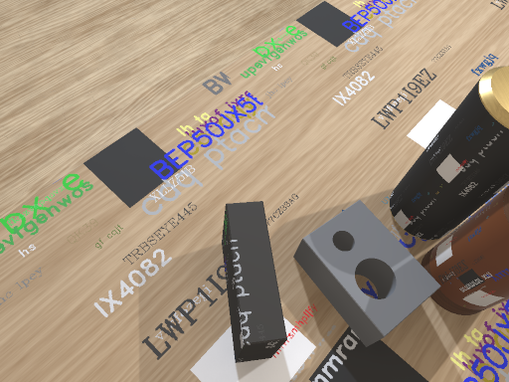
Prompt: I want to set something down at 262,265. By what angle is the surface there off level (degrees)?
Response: 0 degrees

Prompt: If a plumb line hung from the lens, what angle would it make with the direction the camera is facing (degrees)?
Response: 31 degrees

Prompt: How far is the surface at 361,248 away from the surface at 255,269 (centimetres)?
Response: 8 cm

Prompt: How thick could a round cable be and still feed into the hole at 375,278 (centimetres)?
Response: 3 cm

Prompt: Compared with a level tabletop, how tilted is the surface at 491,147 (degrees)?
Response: 90 degrees

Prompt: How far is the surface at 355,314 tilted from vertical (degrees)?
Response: 0 degrees

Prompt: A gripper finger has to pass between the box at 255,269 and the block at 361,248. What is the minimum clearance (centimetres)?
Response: 3 cm

